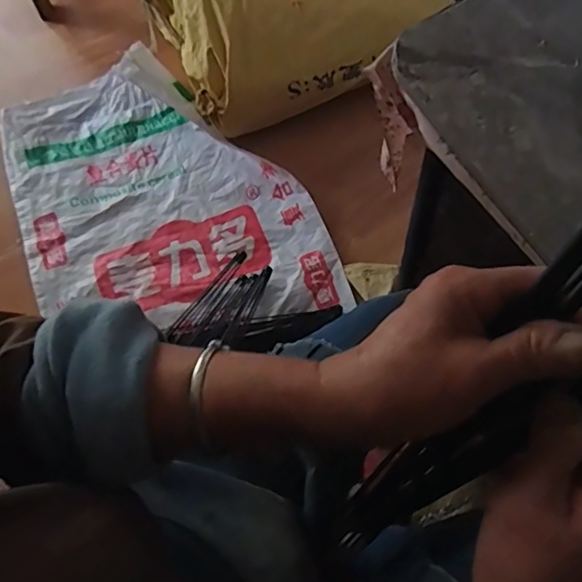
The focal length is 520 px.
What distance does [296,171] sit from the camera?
1.335 meters

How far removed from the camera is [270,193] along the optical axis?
50.57 inches

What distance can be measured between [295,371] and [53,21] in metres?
1.714

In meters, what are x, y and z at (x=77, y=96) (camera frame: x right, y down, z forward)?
(-0.523, -0.485, 1.451)

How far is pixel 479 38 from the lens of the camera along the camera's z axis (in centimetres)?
39.7

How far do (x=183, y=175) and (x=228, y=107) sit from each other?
201mm

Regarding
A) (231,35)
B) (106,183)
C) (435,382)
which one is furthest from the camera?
(106,183)

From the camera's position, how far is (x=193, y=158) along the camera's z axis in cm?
135.1

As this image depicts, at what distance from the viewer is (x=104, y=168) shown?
1380 millimetres

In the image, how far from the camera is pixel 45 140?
1425mm

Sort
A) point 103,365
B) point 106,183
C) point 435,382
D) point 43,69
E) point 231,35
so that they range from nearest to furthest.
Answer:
point 435,382, point 103,365, point 231,35, point 106,183, point 43,69

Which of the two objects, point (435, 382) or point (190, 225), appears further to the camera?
point (190, 225)

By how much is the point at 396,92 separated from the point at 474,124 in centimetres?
8.6

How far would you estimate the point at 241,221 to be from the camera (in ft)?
4.184

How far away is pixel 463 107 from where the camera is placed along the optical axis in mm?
379

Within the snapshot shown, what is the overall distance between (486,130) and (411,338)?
0.741 feet

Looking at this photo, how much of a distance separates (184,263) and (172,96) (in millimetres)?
372

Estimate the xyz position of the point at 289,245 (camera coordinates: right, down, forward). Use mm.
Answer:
(2, -101, 1224)

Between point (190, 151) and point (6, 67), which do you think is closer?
point (190, 151)

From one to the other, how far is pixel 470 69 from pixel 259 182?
935mm

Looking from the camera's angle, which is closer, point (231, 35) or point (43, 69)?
point (231, 35)

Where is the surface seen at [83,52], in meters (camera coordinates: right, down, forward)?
(-0.539, -0.632, 1.549)

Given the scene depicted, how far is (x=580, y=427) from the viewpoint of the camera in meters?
0.210
